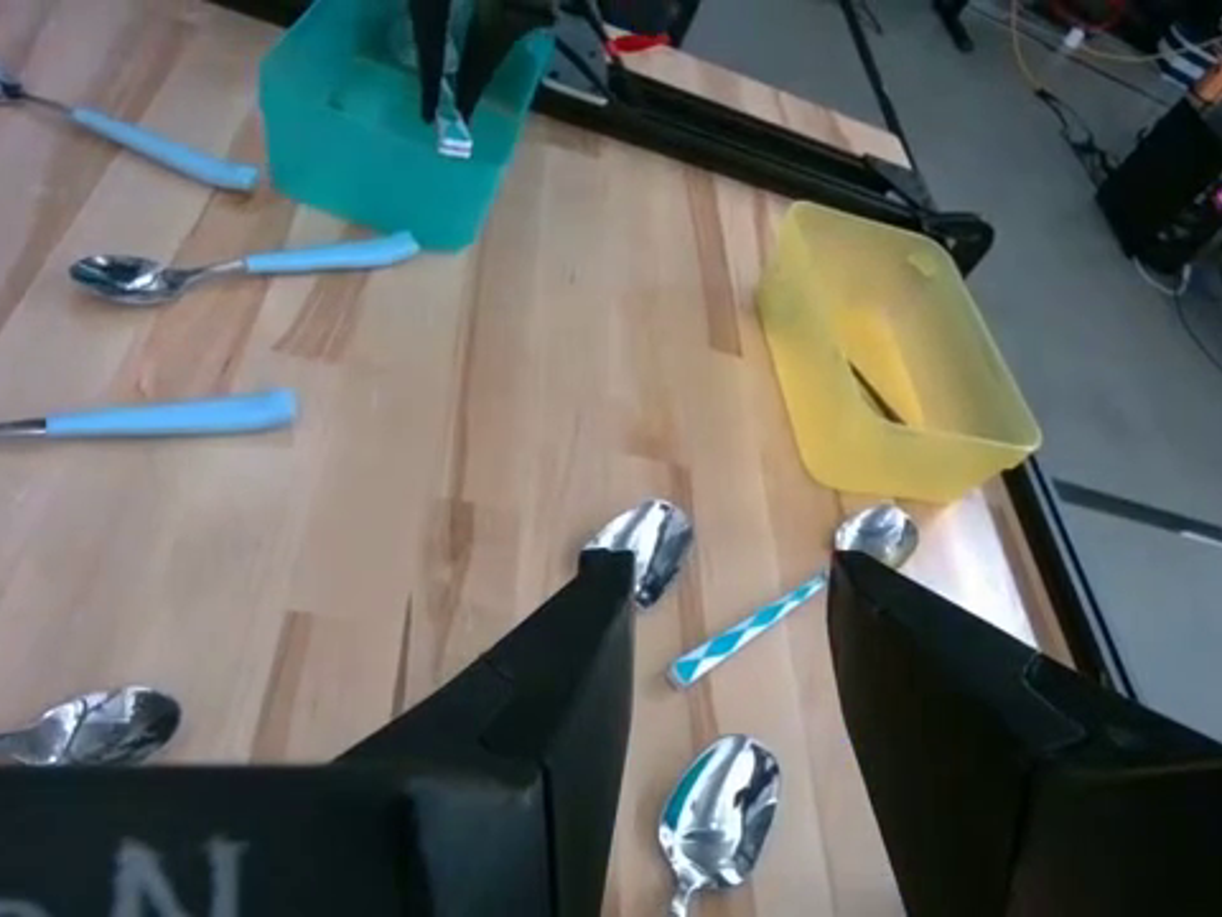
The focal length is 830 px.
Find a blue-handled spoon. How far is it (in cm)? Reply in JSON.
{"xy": [126, 278], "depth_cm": 35.7}
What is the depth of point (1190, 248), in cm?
317.4
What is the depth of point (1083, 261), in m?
3.010
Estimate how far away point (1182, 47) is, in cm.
484.8
